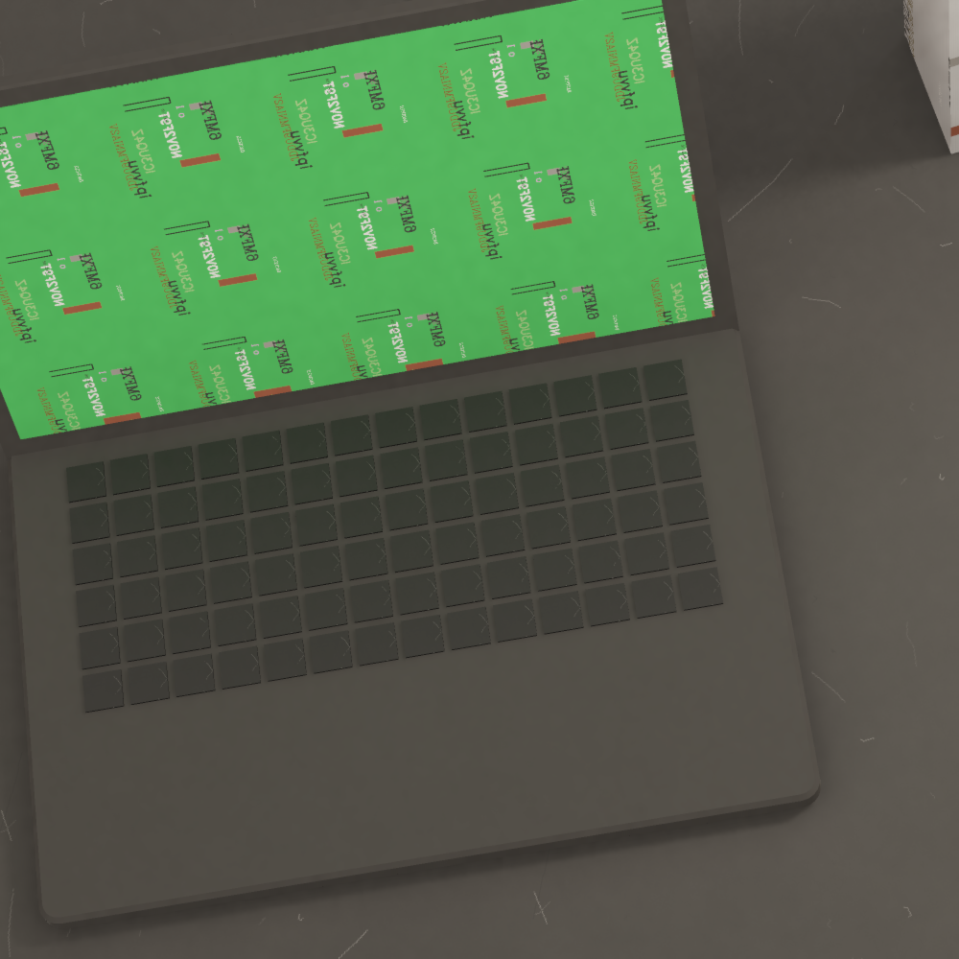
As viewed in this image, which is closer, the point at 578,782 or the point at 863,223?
the point at 578,782

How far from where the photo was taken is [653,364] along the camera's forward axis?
53.06 inches

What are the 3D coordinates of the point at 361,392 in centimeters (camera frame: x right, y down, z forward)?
(-5.0, -3.6, 136.2)

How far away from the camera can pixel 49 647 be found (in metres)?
1.33

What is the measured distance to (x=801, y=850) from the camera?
4.158 feet

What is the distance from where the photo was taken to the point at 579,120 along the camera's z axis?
1.26 metres

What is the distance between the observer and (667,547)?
1.31 meters

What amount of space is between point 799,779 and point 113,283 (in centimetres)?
33.8

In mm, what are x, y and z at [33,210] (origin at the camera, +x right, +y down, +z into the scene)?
(-176, -106, 1277)

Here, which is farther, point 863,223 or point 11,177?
point 863,223

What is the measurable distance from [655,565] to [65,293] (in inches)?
10.33

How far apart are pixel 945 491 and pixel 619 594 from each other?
0.460ft

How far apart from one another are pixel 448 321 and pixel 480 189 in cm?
7.2

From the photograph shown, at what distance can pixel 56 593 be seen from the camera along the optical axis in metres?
1.34

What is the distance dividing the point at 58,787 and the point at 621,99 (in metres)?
0.36

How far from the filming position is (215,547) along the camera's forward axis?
4.403ft

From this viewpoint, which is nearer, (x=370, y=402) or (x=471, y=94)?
(x=471, y=94)

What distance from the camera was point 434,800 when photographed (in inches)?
50.56

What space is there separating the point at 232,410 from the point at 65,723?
150 millimetres

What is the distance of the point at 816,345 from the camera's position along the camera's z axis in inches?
53.36

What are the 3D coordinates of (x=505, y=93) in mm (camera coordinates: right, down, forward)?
(10, -149, 1252)
